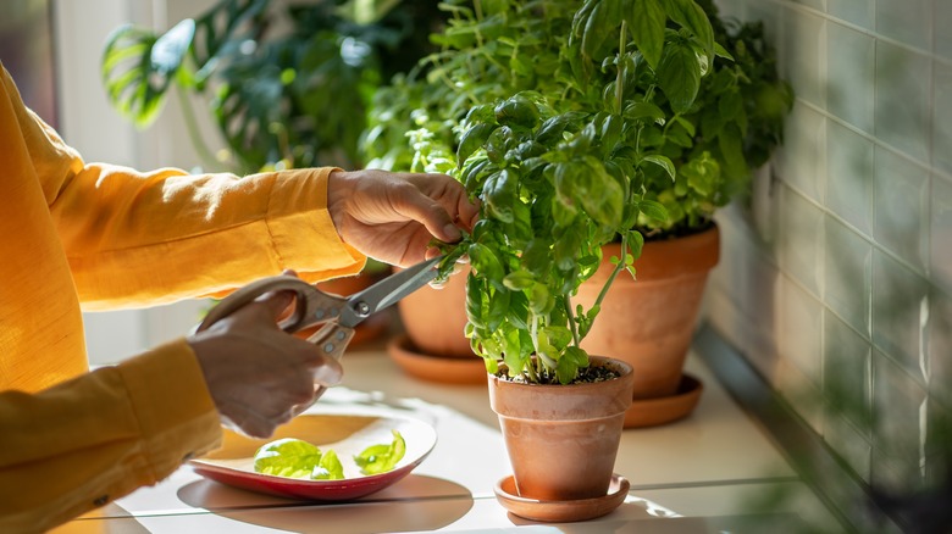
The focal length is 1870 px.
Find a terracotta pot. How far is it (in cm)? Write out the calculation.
Location: (652, 309)
Opposite edges: (635, 398), (685, 237)
Size in the image = √((685 - 635)² + (398 - 237)²) = 169 px
True size ≈ 16.3 cm
Distance = focal length × true size / size in the image = 1870 × 16.3 / 169 = 180.4 cm
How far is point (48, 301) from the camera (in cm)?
159.7
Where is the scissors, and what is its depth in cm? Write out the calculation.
Location: (327, 305)
Opposite edges: (198, 327), (435, 276)
Size in the image = √((435 - 198)² + (327 - 276)²) = 242 px
True size ≈ 18.4 cm
Distance = focal length × true size / size in the image = 1870 × 18.4 / 242 = 142.2 cm
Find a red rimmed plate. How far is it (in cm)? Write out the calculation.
Location: (324, 438)
Opposite edges: (197, 469), (433, 440)
Size in the image = √((433 - 197)² + (469 - 440)²) = 238 px
True size ≈ 22.0 cm
Distance = focal length × true size / size in the image = 1870 × 22.0 / 238 = 172.9 cm
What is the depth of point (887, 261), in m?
1.552
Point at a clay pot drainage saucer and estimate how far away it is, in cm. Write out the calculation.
Location: (562, 506)
Opposite edges: (501, 504), (624, 501)
Size in the image = √((624 - 501)² + (504 - 501)²) = 123 px
True size ≈ 10.3 cm
Distance = focal length × true size / size in the image = 1870 × 10.3 / 123 = 156.6 cm
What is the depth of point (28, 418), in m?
1.305
